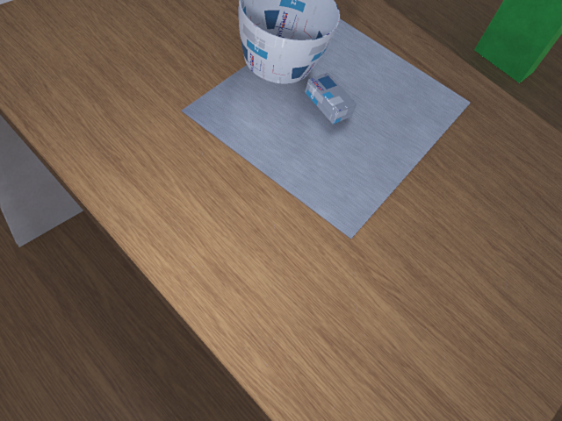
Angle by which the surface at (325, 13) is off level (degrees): 82
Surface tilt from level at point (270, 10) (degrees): 77
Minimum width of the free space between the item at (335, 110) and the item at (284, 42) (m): 0.019
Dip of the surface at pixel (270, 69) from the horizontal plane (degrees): 75
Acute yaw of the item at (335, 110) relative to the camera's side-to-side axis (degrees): 56
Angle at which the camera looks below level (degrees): 55
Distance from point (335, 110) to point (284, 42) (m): 0.149
